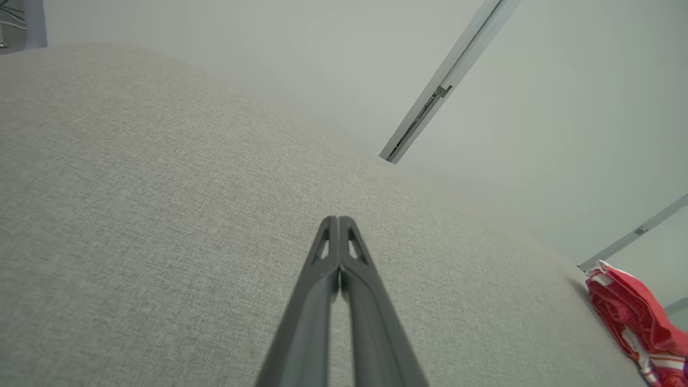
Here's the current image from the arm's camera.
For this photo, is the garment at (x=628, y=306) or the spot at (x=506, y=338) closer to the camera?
spot at (x=506, y=338)
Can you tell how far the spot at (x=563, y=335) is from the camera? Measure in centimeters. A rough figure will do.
31
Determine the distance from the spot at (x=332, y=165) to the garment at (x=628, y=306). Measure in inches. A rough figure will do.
20
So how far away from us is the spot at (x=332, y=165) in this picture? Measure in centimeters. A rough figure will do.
33
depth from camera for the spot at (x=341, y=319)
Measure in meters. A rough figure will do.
0.18
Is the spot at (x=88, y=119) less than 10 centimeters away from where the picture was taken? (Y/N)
N
